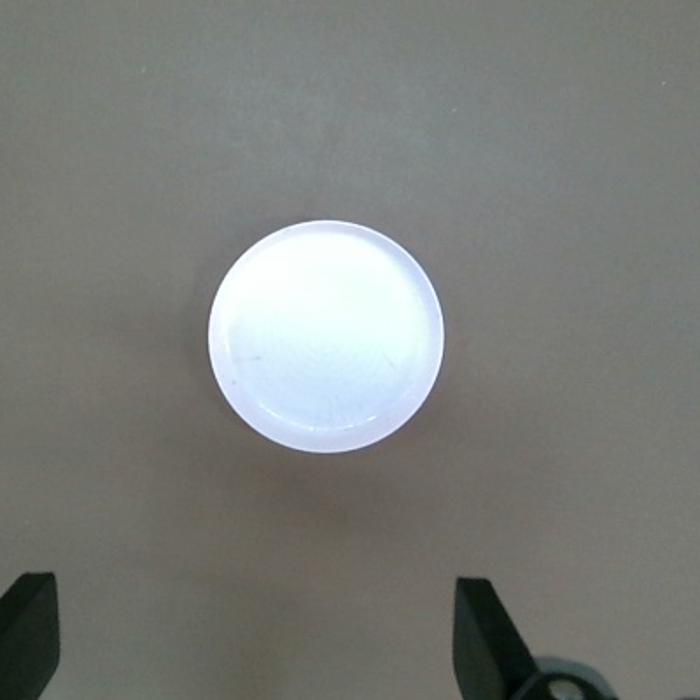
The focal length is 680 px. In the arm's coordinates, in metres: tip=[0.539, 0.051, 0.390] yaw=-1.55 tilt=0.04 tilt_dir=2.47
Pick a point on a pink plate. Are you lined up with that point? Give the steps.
Pink plate: at (328, 336)
Where the gripper would land: (302, 349)
Error right in the image ~ 0.020 m
Error up in the image ~ 0.011 m
Image right, in the arm's axes = (cos(yaw), sin(yaw)) = (cos(-1.55), sin(-1.55)) = (0.021, -1.000)
Image up, in the arm's axes = (-sin(yaw), cos(yaw)) = (1.000, 0.021)
Move = error right * image right + error up * image up = 0.020 * (0.021, -1.000) + 0.011 * (1.000, 0.021) = (0.011, -0.020) m
Target = tip + move = (0.539, 0.051) + (0.011, -0.020) = (0.550, 0.031) m
Length of the move = sqrt(0.011**2 + (-0.020)**2) = 0.023 m
Lined up (within 0.02 m)? 0.023 >= 0.02, so no
